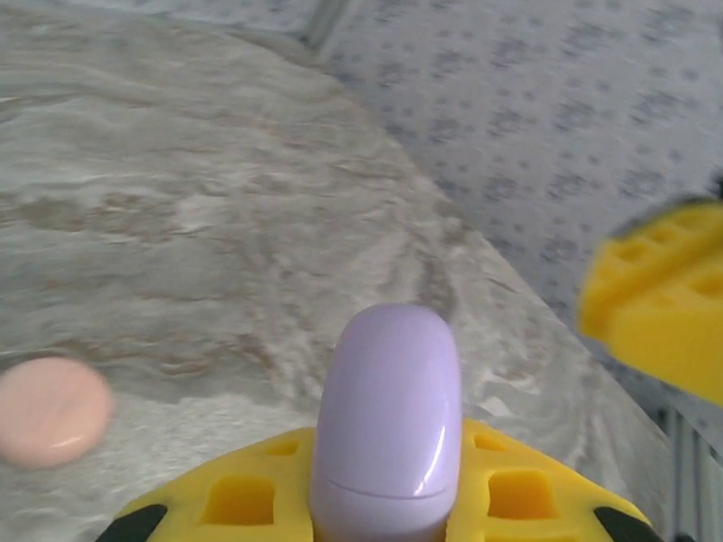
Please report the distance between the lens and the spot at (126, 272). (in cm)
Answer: 29.8 cm
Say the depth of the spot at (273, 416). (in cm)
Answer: 29.4 cm
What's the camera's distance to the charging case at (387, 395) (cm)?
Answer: 6.3 cm
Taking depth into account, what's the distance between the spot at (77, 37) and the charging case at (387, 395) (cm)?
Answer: 47.5 cm
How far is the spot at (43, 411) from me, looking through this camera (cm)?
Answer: 20.9 cm
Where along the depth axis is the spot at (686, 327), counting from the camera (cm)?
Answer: 12.8 cm
